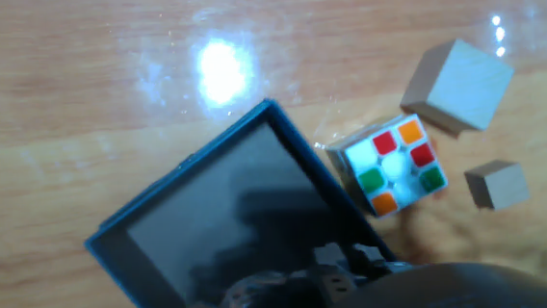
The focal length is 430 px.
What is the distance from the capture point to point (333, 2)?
0.343 m

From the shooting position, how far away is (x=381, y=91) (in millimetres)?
351

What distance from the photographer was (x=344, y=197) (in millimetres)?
299

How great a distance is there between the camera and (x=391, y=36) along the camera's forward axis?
0.349 meters

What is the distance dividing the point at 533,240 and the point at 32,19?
0.436 m

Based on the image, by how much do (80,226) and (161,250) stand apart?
0.211 ft

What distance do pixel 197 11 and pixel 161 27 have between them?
30 mm

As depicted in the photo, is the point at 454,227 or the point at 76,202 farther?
the point at 454,227

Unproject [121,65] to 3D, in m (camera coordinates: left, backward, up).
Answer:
(0.115, -0.331, 0.067)

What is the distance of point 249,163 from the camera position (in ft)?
1.113

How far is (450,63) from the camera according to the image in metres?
0.300

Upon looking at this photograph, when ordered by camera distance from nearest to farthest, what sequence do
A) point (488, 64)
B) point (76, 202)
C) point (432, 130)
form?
point (488, 64) < point (76, 202) < point (432, 130)

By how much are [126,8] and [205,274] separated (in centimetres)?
21.2

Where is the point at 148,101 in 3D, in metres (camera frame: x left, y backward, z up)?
(0.096, -0.334, 0.040)

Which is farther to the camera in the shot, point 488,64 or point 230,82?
point 230,82

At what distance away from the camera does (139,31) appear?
1.086 feet

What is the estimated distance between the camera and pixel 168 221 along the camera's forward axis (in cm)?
33.6

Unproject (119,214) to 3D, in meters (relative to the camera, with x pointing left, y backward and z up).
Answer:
(0.097, -0.274, -0.038)

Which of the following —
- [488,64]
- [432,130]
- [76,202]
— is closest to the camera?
[488,64]

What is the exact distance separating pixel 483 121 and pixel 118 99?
0.265 metres

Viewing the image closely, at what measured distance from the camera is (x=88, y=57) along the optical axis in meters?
0.328

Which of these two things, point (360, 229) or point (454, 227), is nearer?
point (360, 229)
